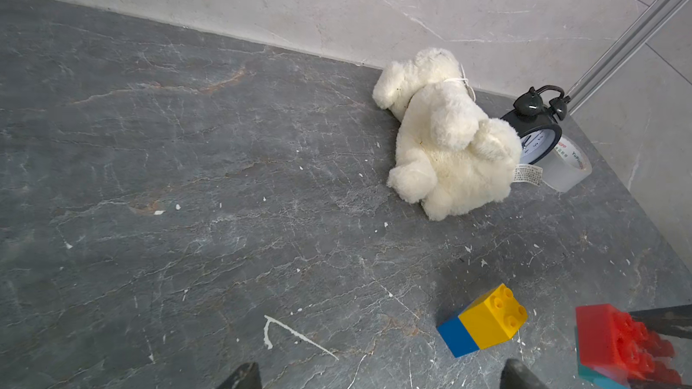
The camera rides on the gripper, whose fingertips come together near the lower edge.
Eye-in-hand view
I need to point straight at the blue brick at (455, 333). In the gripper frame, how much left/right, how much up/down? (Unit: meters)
0.071 m to the right, 0.129 m down

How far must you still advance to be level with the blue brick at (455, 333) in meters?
around 0.136 m

